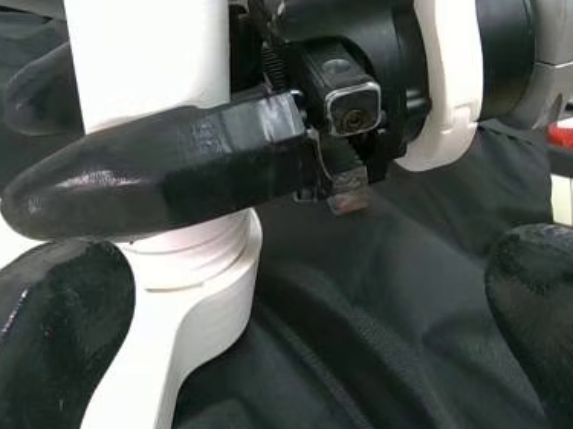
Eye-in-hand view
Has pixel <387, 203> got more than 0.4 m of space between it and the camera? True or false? false
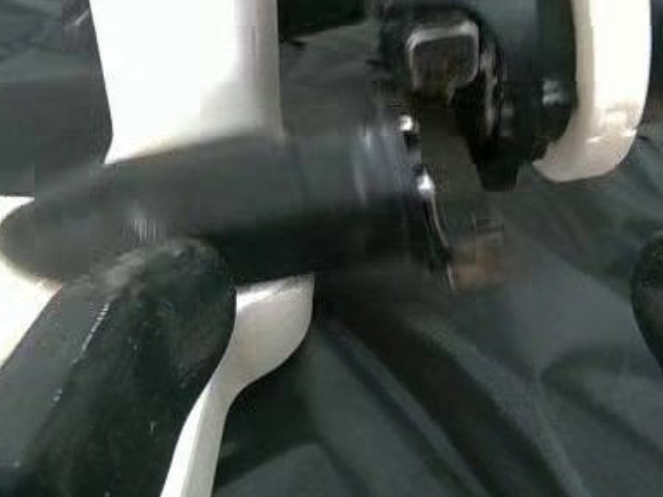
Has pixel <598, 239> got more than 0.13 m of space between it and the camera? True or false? true
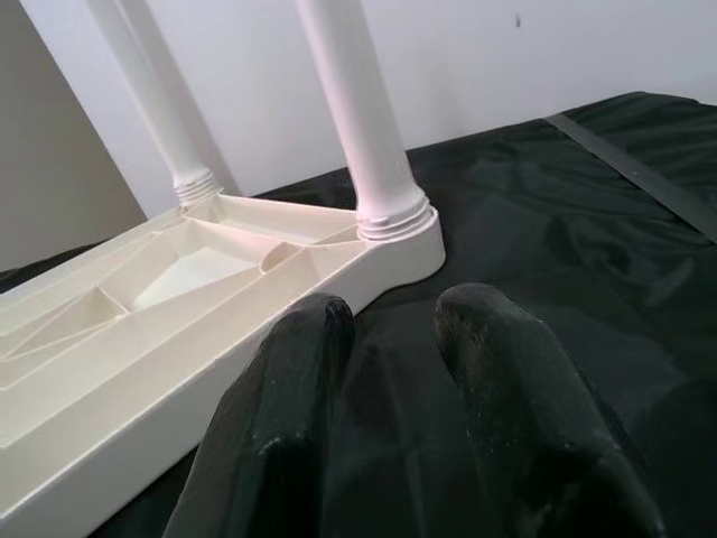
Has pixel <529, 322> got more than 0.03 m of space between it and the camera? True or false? true
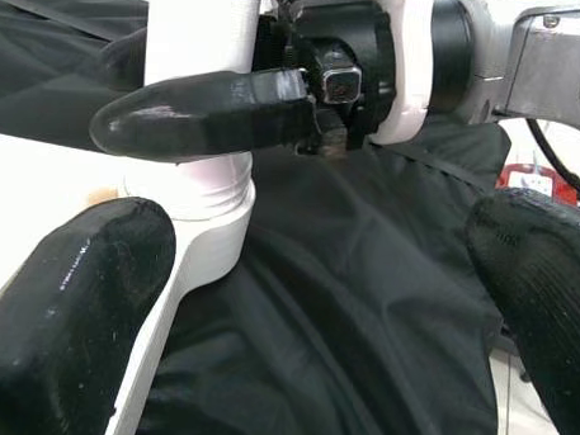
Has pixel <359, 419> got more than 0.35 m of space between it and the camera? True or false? false
